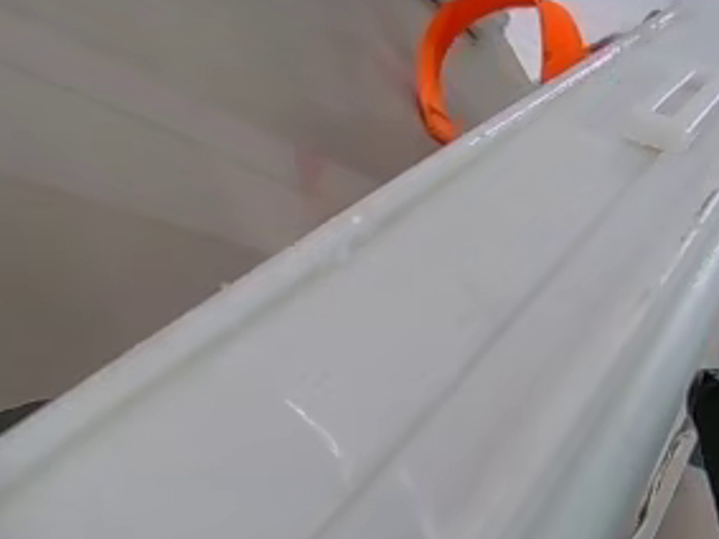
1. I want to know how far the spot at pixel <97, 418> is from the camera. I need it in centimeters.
approximately 7.2 cm
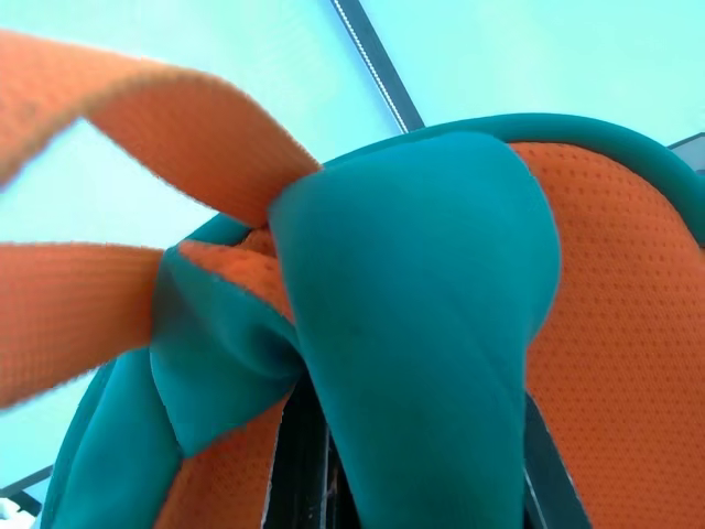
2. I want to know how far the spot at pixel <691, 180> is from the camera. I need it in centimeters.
approximately 9.9 cm
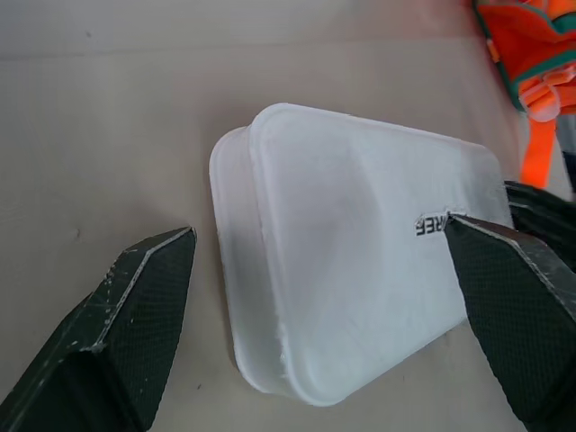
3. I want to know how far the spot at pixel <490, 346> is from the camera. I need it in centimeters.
approximately 7.8 cm
